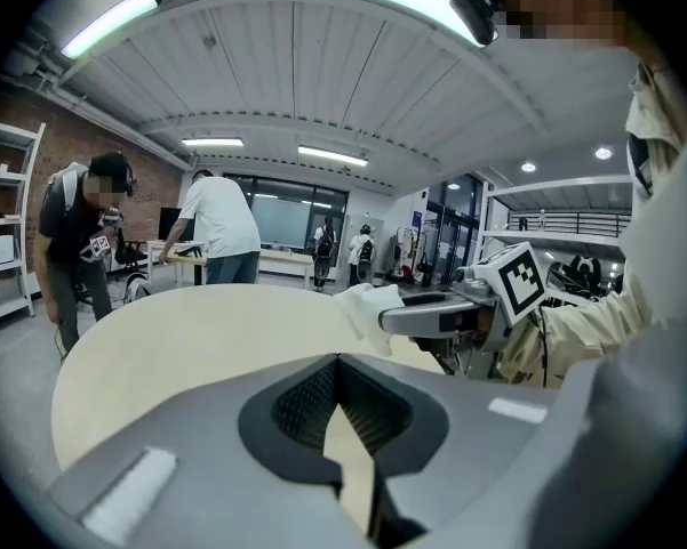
From where the picture was taken, the spot at pixel (479, 196) is about 19 feet away.
The camera sees the spot at pixel (378, 120) at a depth of 7 feet.
The distance between the lens and the spot at pixel (365, 146) is 8 feet.
The image puts the spot at pixel (308, 195) at a depth of 15 feet.
